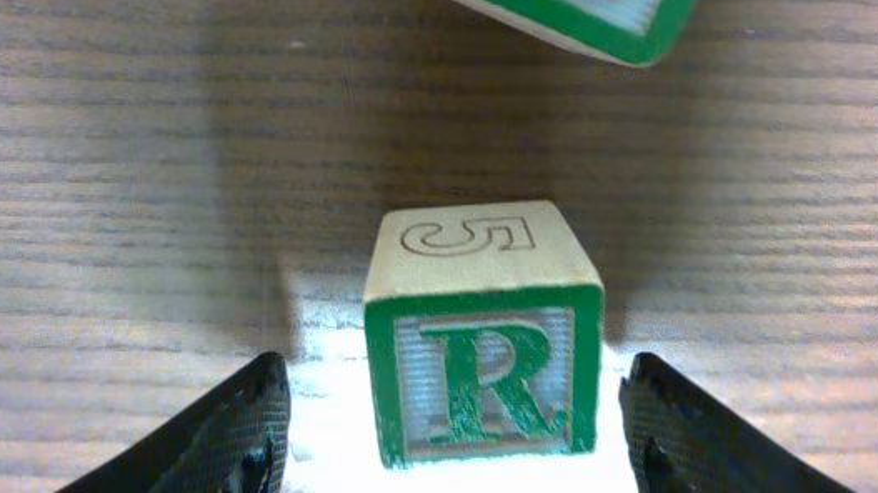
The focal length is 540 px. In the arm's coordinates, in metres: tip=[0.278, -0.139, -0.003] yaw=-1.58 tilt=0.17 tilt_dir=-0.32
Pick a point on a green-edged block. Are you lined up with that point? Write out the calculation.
Green-edged block: at (483, 295)
Going straight down, the gripper lands at: (446, 385)
Offset right in the image ≈ 0.003 m
Offset up in the image ≈ 0.029 m
Image right, in the arm's axes = (cos(yaw), sin(yaw)) = (cos(-1.58), sin(-1.58)) = (-0.009, -1.000)
Image up, in the arm's axes = (-sin(yaw), cos(yaw)) = (1.000, -0.009)
Move = offset right × image right + offset up × image up = 0.003 × (-0.009, -1.000) + 0.029 × (1.000, -0.009) = (0.029, -0.003) m
Target = tip + move = (0.278, -0.139) + (0.029, -0.003) = (0.307, -0.142) m
Length of the move = √(0.029² + (-0.003)²) = 0.029 m
Lined up (within 0.02 m)? 0.029 ≥ 0.02, so no
